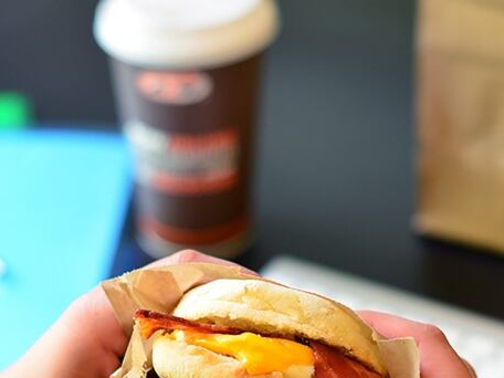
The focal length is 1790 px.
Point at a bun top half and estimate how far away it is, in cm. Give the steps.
Location: (281, 315)
Opposite edges: (188, 293), (374, 339)
Span in the image = √((374 − 188)² + (339 − 293)²) = 192 px
Real span ≈ 7.7 cm
Distance = focal length × real span ÷ span in the image = 1790 × 7.7 ÷ 192 = 71.8 cm
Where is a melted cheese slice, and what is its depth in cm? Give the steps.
Location: (258, 353)
Opposite edges: (172, 333), (312, 366)
Span in the image = √((312 − 172)² + (366 − 333)²) = 144 px
Real span ≈ 5.7 cm
Distance = focal length × real span ÷ span in the image = 1790 × 5.7 ÷ 144 = 70.9 cm
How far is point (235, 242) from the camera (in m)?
1.096
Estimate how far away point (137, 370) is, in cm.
73.0
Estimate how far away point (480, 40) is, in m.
1.017
